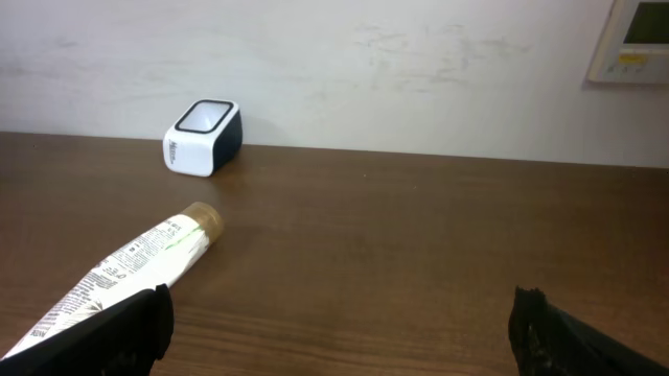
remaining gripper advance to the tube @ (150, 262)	18 cm
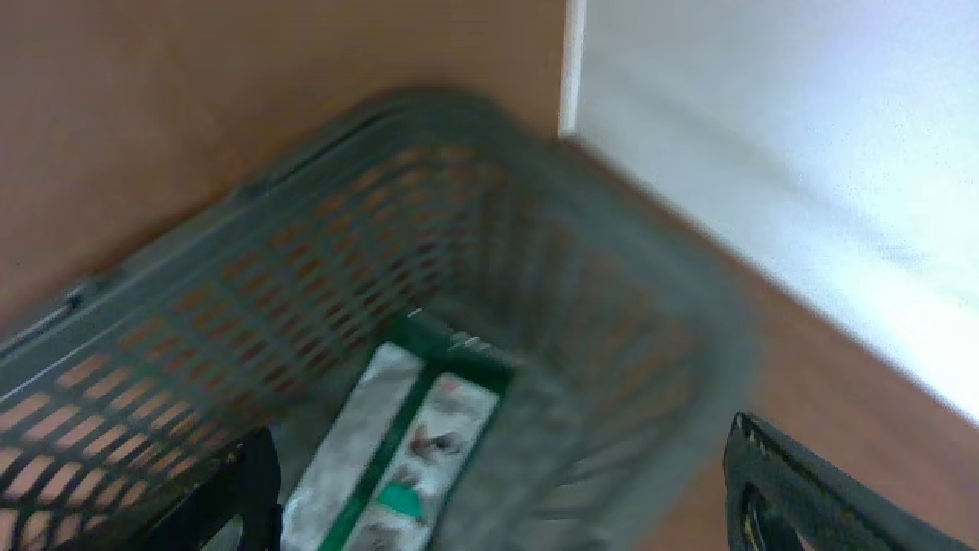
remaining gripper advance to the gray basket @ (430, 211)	35 cm
